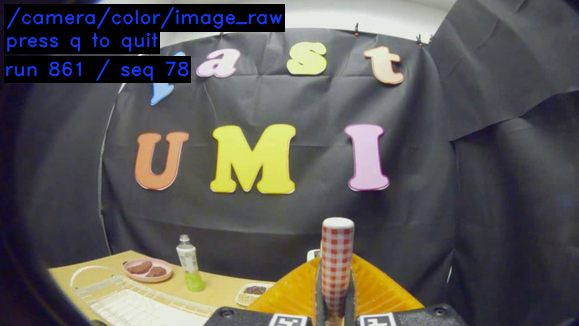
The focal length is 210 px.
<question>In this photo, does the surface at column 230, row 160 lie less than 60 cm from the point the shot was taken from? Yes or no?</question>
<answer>No</answer>
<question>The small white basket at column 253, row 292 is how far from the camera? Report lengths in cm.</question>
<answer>52.5</answer>
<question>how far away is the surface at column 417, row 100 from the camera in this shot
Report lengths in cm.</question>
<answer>81.6</answer>
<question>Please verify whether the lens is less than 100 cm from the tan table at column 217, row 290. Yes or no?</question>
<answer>Yes</answer>
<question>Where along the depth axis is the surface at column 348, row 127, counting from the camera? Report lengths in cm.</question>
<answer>83.2</answer>
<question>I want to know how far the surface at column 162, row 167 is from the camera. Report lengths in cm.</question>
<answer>83.5</answer>
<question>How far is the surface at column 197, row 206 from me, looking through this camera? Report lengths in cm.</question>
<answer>79.6</answer>
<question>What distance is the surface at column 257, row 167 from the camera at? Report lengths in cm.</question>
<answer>82.2</answer>
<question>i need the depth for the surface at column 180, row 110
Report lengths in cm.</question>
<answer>89.0</answer>
